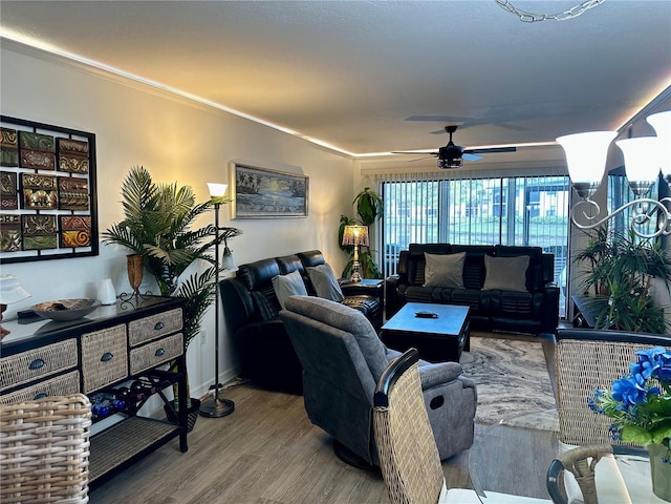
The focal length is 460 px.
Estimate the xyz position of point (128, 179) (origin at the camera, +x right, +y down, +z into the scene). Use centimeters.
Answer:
(-140, -49, 309)

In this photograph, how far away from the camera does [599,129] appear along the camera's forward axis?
5047 millimetres

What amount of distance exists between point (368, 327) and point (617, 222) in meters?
4.31

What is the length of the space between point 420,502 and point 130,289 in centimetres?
251

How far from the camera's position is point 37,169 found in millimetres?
2488

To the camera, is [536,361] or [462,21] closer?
[462,21]

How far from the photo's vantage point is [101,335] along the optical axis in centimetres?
228

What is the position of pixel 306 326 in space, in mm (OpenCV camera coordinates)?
(-163, 417, 2584)

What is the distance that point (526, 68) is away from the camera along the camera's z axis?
2949mm

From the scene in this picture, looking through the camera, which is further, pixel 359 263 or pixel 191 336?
pixel 359 263

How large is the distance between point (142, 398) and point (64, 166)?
4.64ft

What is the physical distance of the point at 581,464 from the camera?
1663 millimetres

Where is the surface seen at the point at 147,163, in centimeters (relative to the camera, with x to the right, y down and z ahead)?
(-135, -64, 328)

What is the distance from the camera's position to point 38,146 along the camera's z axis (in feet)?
8.18

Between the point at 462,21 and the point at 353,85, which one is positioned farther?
the point at 353,85

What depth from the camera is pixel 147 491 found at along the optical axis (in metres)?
2.49

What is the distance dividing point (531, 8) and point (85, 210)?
8.73 feet

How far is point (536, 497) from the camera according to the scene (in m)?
1.65

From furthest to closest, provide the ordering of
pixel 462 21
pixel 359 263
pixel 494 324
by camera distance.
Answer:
1. pixel 359 263
2. pixel 494 324
3. pixel 462 21

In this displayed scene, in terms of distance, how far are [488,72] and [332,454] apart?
2676 mm

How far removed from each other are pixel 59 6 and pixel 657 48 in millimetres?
3128

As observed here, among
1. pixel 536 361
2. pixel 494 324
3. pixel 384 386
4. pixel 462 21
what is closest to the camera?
pixel 384 386

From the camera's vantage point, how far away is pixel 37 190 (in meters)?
2.49
